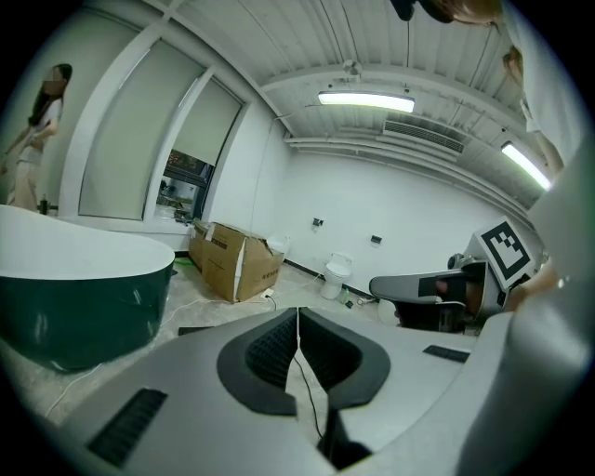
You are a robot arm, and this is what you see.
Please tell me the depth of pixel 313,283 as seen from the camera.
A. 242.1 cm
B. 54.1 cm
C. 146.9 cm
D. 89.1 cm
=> A.
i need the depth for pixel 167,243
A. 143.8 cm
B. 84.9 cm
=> A.
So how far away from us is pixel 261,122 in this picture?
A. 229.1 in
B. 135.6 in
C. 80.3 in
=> C.
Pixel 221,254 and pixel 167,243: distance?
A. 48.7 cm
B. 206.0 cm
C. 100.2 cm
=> C.
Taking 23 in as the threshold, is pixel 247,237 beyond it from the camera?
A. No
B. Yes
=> B.
